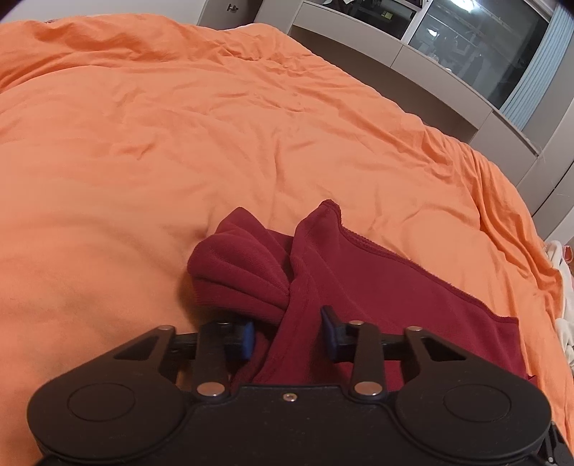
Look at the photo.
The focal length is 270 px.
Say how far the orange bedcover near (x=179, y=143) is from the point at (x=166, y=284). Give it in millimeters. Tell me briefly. The distance separating the orange bedcover near (x=179, y=143) and the point at (x=166, y=284) is roughly 262 millimeters.
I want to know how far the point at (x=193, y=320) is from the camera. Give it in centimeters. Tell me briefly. In camera coordinates, the point at (x=193, y=320) has a depth of 12.4 centimeters.
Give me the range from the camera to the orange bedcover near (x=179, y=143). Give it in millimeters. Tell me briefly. Measured from the camera, the orange bedcover near (x=179, y=143) is 317 millimeters away.
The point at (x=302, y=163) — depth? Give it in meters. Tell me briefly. The camera sees the point at (x=302, y=163) at a depth of 0.410 meters.
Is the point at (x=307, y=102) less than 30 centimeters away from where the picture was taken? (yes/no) No.
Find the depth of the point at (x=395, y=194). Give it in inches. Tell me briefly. The point at (x=395, y=194) lies at roughly 18.6 inches from the camera.
